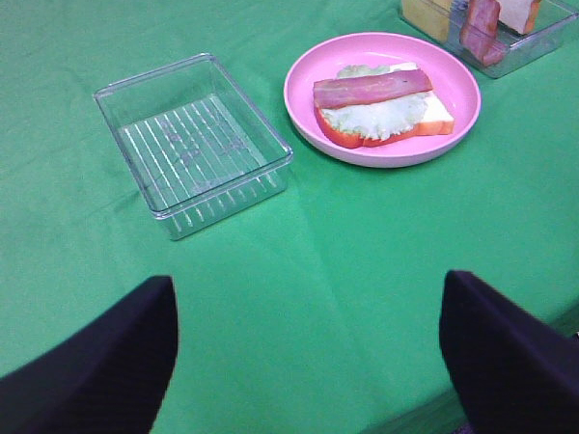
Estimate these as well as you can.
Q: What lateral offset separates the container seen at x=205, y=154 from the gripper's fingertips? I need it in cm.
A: Left by 10.1 cm.
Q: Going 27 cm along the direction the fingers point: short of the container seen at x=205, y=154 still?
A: Yes.
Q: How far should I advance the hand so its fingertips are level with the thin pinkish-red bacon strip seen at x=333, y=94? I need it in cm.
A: Approximately 41.4 cm.
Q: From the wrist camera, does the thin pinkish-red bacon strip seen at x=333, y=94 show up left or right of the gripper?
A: Right.
